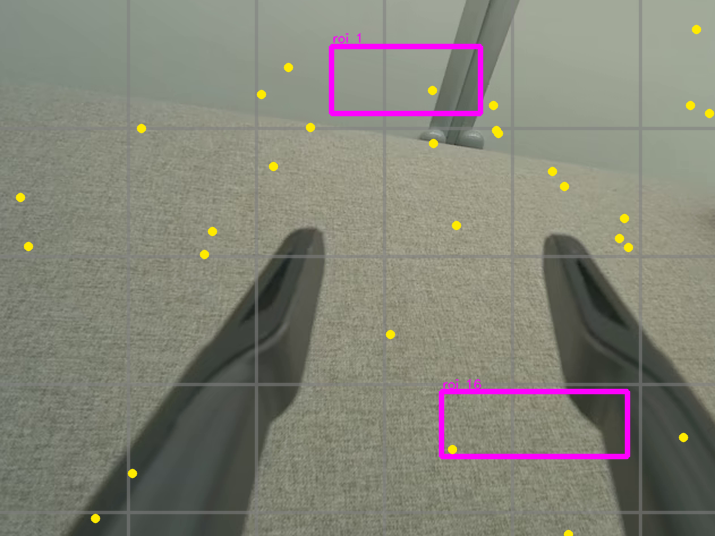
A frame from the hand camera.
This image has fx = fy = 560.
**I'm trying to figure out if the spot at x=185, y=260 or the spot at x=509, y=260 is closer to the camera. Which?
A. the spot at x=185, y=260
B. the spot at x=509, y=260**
A

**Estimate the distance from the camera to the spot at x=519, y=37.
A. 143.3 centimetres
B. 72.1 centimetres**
B

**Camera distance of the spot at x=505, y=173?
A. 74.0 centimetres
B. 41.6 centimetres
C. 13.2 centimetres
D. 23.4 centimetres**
B

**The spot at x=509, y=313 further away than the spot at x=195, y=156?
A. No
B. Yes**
A

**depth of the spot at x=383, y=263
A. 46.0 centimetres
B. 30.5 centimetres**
B

